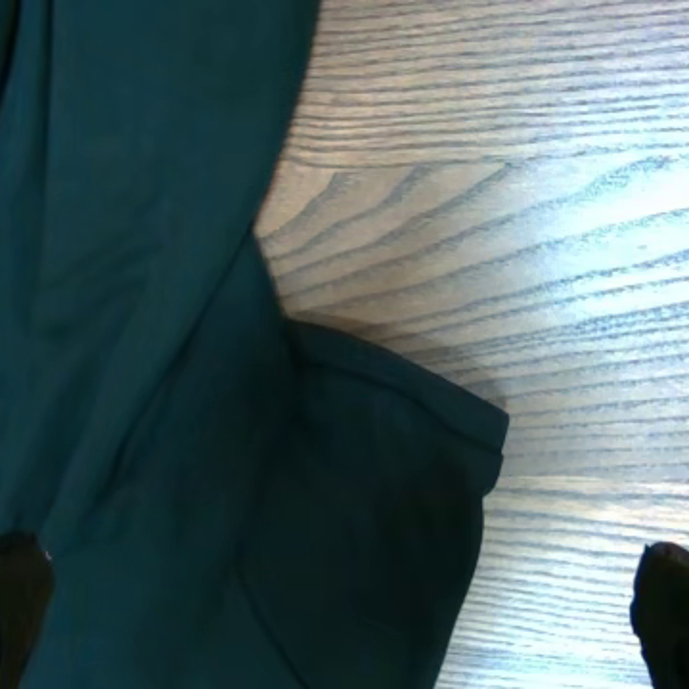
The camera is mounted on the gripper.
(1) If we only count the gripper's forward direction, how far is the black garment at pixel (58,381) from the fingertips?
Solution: Something like 5.8 inches.
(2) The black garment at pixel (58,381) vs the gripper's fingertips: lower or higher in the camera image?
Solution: The black garment at pixel (58,381) is higher in the camera image.
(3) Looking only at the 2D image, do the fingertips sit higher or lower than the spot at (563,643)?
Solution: In the 2D image, the fingertips appear higher than the spot at (563,643).
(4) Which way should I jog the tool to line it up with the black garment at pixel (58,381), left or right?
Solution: My answer: left.
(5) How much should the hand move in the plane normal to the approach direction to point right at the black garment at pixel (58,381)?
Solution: It's 4.5 inches to the left and 2.0 inches down.
